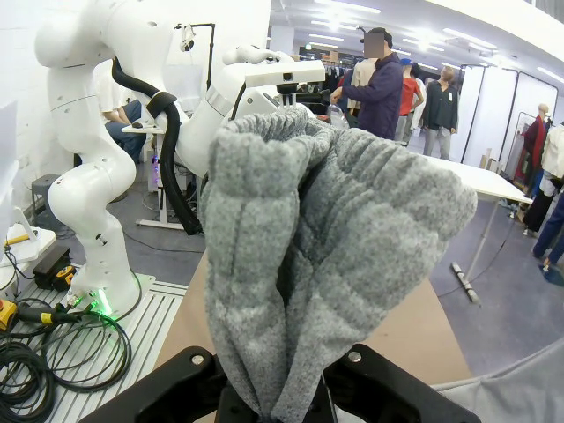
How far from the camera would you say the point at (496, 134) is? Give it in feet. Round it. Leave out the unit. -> 14
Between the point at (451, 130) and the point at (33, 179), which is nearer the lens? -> point at (33, 179)
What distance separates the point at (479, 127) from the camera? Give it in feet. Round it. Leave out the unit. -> 15
